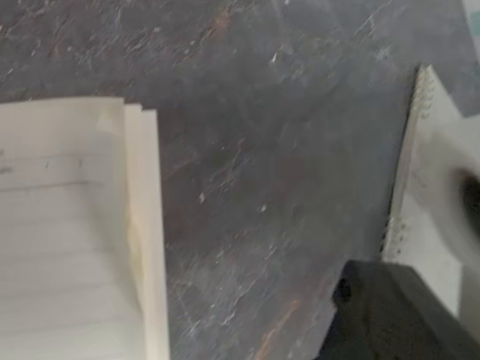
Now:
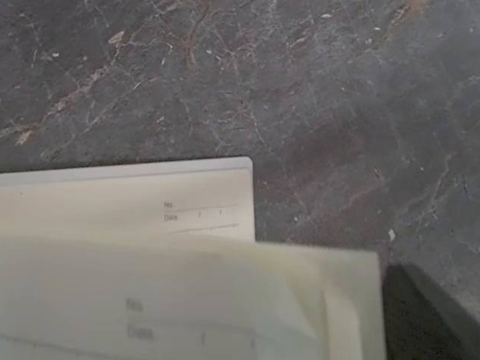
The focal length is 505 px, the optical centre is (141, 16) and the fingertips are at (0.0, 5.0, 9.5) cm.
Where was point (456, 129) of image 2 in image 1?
[245, 120]
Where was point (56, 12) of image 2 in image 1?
out of view
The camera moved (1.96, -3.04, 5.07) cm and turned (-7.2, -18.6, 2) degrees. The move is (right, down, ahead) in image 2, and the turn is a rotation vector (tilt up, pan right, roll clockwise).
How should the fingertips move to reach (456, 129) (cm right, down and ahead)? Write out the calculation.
Match in image 1: (245, 120)
Lens distortion: small
Corrected for the turn = (245, 120) rotated by (7.2, 18.6, -2) degrees = (435, 57)
Shift in y = 57 - 129 = -72 px
Pixels from centre = 57 - 16 = 41 px
Depth = (focal length * move down - pixels from centre * move ahead) / shift = (505 * (-3.04) - 41 * 5.07) / (-72) = (-1535.2 - 207.87) / (-72) = -1743.07 / (-72) = 24.2 cm
Right of the camera ≈ 15.0 cm
Down from the camera ≈ 5.1 cm
Offset = (right, down, depth) - fingertips = (15.0, 5.1, 24.2) - (0.0, 5.0, 9.5) = (15.0, 0.1, 14.7) cm
Between the fingers? no
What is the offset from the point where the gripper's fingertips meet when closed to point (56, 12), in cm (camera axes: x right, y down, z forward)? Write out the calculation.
Match in image 1: out of view, so can't triangulate
Depth by eye ≈ 18.6 cm
Right of the camera = (x - centre x) * depth / focal length = (56 - 141) * 18.6 / 505 = -3.1 cm
Down from the camera = (y - centre y) * depth / focal length = (12 - 16) * 18.6 / 505 = -0.1 cm
Offset = (right, down, depth) - fingertips = (-3.1, -0.1, 18.6) - (0.0, 5.0, 9.5) = (-3.1, -5.1, 9.1) cm
Between the fingers? no
